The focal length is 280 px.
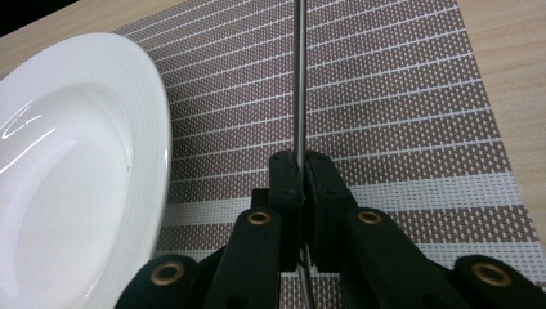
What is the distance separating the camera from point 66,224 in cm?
15.9

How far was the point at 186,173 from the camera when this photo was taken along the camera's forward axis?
0.484 ft

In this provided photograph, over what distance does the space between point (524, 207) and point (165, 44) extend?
0.692ft

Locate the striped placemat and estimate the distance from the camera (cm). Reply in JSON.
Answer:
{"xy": [398, 110], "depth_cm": 11.6}

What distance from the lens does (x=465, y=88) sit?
10.9 cm

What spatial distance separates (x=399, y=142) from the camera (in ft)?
0.366

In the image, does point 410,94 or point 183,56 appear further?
point 183,56

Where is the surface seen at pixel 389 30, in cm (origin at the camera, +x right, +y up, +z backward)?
(5.5, 5.9, -13.1)

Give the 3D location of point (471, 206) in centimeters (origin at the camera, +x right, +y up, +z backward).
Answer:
(6.8, -1.8, -9.5)

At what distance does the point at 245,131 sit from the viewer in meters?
0.142

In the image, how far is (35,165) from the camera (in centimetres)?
18.9

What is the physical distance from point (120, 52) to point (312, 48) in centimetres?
10.3

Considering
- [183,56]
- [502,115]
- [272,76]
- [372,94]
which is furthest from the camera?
[183,56]

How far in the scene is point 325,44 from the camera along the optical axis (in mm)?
143

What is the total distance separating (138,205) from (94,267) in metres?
0.056

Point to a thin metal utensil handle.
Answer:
[299, 77]

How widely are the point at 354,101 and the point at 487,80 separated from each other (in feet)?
0.163

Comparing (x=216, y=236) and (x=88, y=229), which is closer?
(x=216, y=236)

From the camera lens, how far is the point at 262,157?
0.437ft
